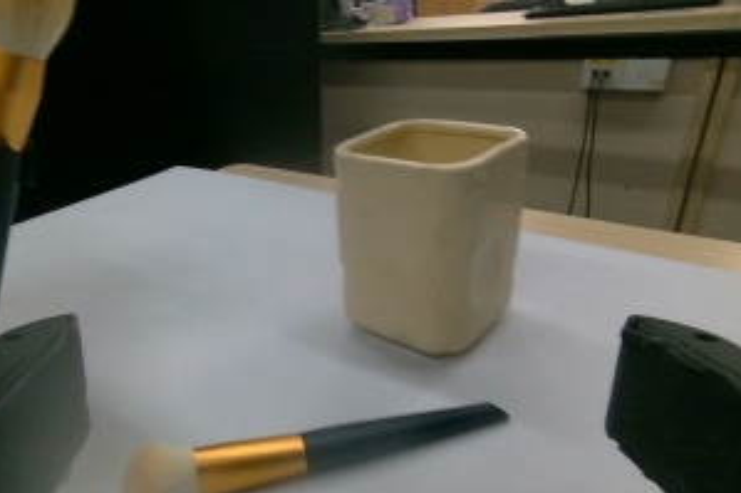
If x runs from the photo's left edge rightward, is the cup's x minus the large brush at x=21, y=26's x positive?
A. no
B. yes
B
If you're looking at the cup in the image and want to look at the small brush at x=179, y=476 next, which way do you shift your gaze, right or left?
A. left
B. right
A
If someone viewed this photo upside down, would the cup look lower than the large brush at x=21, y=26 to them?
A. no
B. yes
A
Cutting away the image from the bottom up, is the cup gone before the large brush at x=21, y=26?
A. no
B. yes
B
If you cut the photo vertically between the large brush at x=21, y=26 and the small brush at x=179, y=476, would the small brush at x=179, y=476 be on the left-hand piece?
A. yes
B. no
B
